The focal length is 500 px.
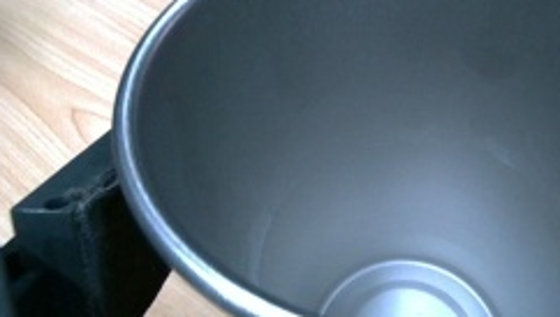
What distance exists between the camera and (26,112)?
0.251m

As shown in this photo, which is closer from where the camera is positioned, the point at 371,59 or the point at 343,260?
the point at 371,59

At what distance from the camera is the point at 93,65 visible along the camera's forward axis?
26.8cm

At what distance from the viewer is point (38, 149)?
234 mm

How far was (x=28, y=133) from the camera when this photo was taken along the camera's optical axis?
0.241 meters

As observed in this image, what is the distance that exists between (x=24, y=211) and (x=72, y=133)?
18.2cm

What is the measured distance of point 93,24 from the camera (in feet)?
0.964

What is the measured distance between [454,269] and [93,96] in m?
0.189

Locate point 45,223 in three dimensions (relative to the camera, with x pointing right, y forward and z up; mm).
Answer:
(-27, 66, -7)

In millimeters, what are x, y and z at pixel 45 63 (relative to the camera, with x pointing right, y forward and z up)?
(-118, 275, 49)

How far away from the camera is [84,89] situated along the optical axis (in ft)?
0.841

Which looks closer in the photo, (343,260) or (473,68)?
(473,68)

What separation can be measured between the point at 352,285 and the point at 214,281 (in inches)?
3.82

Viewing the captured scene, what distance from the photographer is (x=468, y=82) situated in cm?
9.6

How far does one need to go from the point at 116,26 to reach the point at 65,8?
4.2cm

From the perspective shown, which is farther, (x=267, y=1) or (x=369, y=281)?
(x=369, y=281)

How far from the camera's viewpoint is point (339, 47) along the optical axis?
9.5 centimetres
